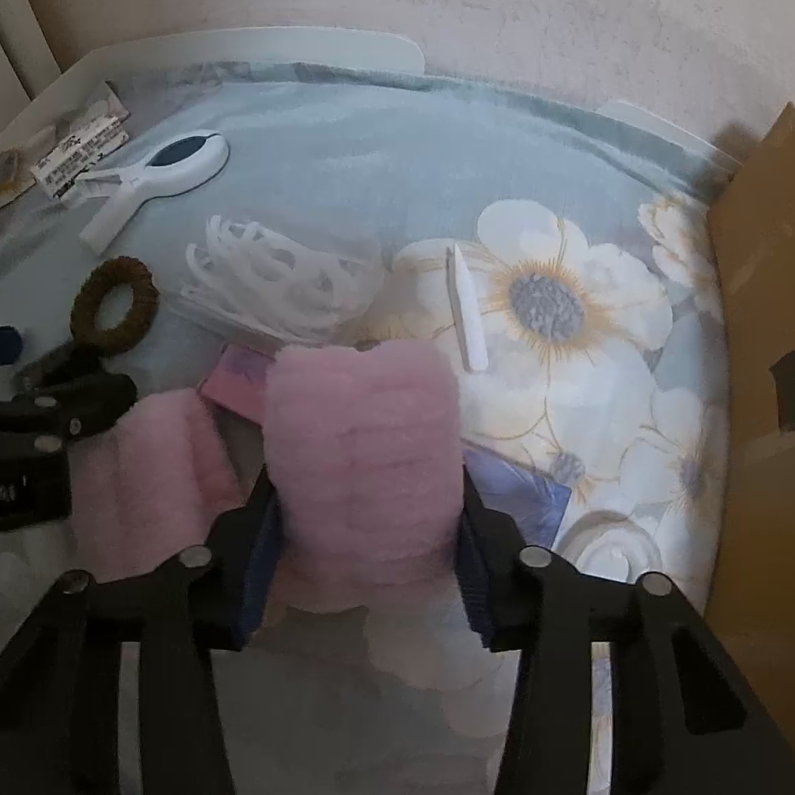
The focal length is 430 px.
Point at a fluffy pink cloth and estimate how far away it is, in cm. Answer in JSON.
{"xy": [360, 431], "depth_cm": 9.2}
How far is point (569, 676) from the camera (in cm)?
4.4
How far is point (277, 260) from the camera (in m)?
0.172
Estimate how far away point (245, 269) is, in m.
0.170
